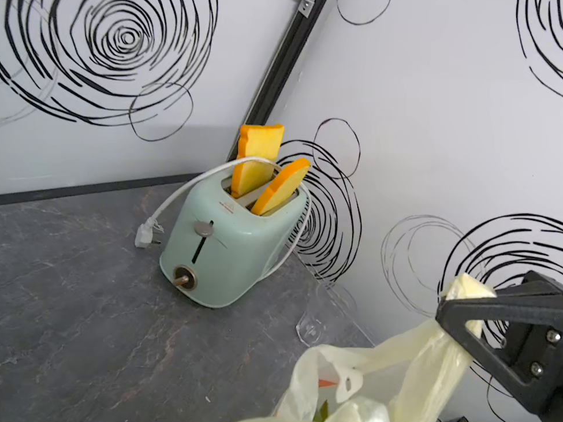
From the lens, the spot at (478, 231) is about 64.0 cm away.
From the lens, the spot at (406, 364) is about 23.1 cm away.
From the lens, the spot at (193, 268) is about 60.3 cm away.
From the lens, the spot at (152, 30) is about 65.6 cm away.
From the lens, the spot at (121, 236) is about 68.3 cm away.
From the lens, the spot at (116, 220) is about 70.3 cm away.
